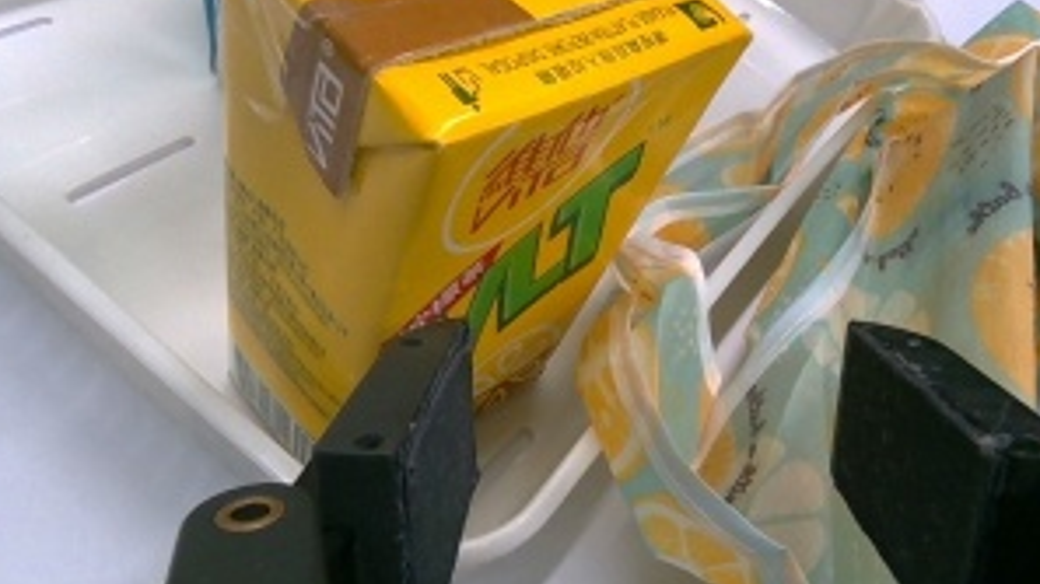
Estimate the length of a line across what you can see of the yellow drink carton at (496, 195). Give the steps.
Physical size ≈ 7.4 cm
Edges: (227, 205), (654, 190)
Apparent size = √((654 − 227)² + (205 − 190)²) = 427 px
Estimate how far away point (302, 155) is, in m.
0.100
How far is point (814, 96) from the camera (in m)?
0.219
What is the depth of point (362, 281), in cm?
10.6
